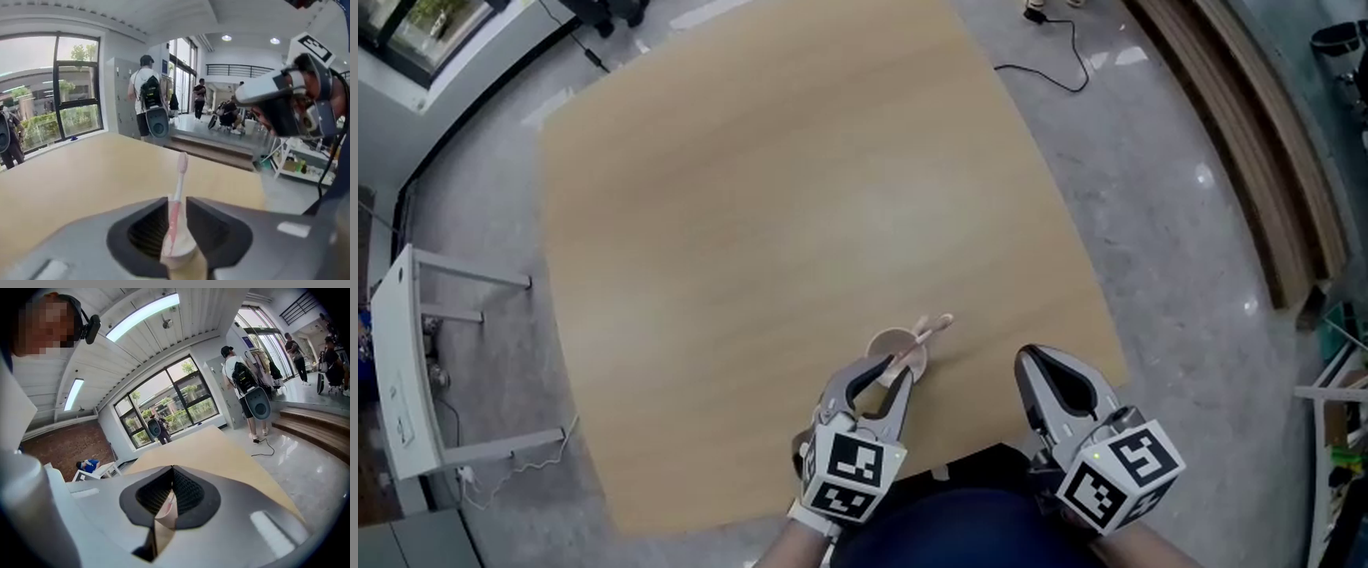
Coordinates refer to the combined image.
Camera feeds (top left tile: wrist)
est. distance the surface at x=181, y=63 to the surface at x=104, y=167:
17.1 ft.
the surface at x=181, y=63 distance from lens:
13.8 ft.
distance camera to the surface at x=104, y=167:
1.1 ft.
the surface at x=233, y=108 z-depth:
8.2 ft.
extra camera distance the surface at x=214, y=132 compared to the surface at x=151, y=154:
7.1 ft.
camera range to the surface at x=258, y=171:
4.8 ft.
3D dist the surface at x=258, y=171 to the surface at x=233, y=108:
5.5 ft.
